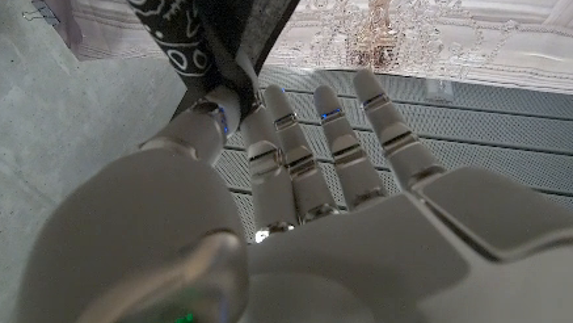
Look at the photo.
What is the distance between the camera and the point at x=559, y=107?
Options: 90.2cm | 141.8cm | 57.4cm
141.8cm
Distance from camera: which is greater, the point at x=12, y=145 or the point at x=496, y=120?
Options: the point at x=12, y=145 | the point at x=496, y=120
the point at x=496, y=120
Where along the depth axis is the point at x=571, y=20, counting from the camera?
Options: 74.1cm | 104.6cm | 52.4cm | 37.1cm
37.1cm
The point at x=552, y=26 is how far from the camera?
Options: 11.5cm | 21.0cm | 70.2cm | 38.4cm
38.4cm
